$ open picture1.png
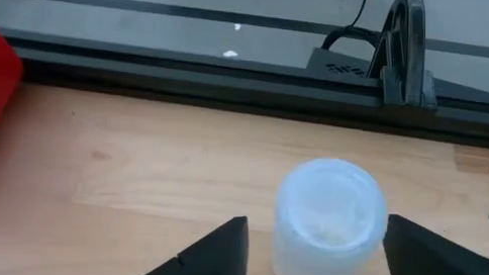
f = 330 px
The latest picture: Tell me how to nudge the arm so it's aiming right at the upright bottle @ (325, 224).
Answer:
0.001 metres to the right and 0.011 metres up, roughly.
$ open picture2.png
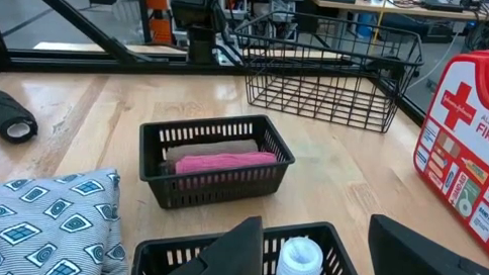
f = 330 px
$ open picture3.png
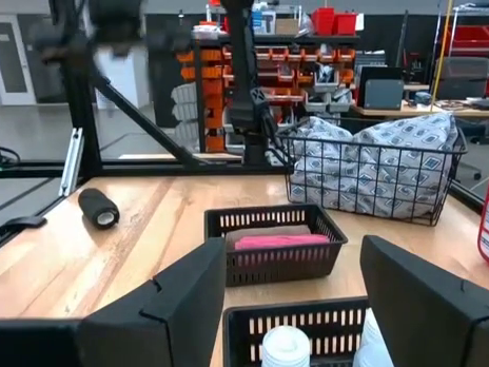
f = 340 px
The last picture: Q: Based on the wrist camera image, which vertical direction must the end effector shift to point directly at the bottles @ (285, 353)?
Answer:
Camera frame says down.
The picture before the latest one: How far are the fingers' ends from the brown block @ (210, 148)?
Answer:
About 0.301 metres.
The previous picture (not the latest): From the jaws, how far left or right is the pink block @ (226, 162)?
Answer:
Close to 0.073 metres to the left.
